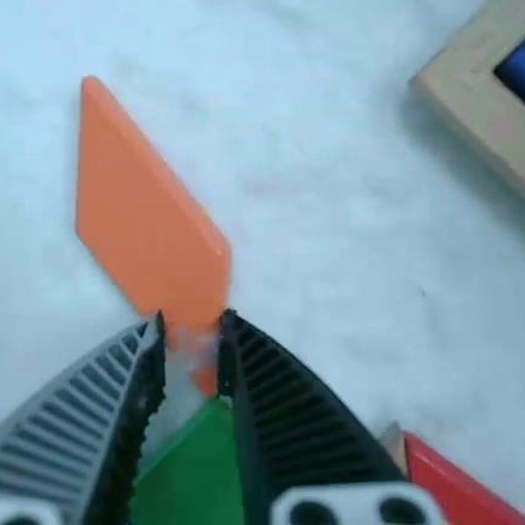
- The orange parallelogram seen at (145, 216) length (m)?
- 0.049 m.
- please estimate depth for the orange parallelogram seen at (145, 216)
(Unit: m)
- 0.117 m.
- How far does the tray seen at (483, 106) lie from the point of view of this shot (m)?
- 0.102 m.
